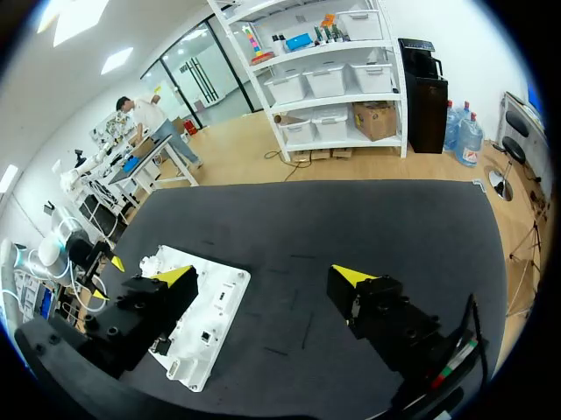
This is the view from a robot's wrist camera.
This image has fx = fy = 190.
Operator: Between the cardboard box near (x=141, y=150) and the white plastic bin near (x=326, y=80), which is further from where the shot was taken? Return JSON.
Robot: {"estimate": "cardboard box"}
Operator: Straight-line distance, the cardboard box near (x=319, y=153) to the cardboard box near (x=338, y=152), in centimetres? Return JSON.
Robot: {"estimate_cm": 17.6}
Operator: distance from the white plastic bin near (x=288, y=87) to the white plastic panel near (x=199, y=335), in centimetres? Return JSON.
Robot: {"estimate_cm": 148.6}
